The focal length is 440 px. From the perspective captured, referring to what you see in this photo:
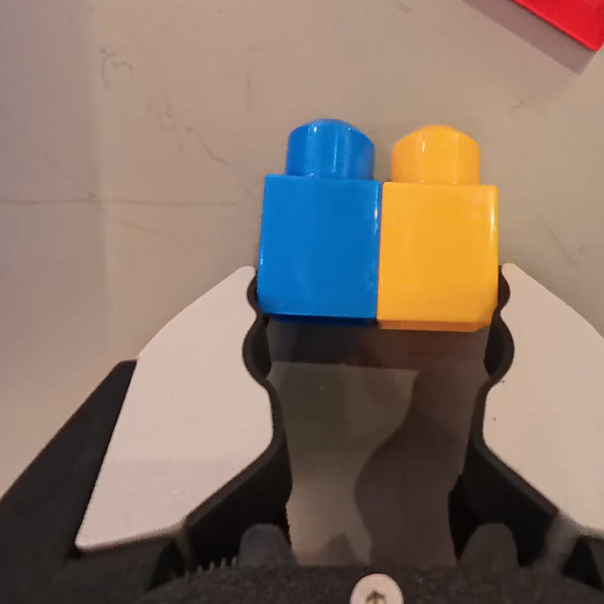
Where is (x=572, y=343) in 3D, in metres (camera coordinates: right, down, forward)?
(0.058, 0.009, 0.084)

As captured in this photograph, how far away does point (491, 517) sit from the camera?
69mm

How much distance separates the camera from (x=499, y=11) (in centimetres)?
15.1

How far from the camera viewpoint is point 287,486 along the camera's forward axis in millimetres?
79

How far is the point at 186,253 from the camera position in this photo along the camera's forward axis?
15.4 centimetres

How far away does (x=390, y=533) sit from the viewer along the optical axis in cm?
13.6

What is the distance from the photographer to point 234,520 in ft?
0.23

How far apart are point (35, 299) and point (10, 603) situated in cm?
11.4

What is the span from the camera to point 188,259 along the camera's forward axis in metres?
0.15

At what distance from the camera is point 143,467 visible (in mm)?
74

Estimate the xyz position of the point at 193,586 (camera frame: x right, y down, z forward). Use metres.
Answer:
(-0.012, 0.033, 0.054)

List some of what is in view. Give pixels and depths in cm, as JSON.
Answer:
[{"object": "yellow block", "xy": [437, 257], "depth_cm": 10.9}, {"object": "blue block", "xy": [319, 246], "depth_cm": 11.5}]
